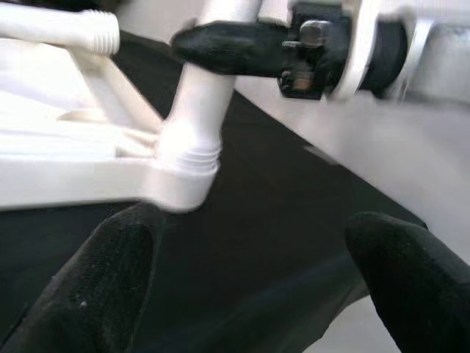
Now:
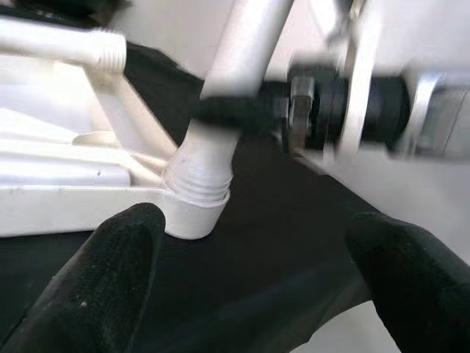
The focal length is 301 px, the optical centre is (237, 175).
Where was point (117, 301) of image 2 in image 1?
on the gripper
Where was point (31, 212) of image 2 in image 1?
[1, 194]
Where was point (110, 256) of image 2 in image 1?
on the gripper
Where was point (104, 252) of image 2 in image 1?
on the gripper
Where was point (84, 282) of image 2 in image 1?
on the gripper
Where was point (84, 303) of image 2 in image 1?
on the gripper
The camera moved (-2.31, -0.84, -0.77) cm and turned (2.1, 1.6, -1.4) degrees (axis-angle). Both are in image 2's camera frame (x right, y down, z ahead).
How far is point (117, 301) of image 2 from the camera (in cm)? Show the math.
Match in image 1: it moves with the camera, so can't triangulate
Depth by eye ≈ 6.2 cm
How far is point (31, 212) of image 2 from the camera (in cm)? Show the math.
Match in image 1: (1, 194)
Lens distortion: small
With the camera's turn undone = (1, 194) rotated by (-2.1, -1.6, 1.4) degrees = (-14, 200)
Parallax in x = -14 - 31 = -45 px
Pixels from centre = -14 - 237 = -251 px
Depth = (focal length · move right - pixels from centre · move ahead) / parallax = (301 · (-2.31) - (-251) · (-0.77)) / (-45) = (-695.31 - 193.27) / (-45) = -888.58 / (-45) = 19.7 cm
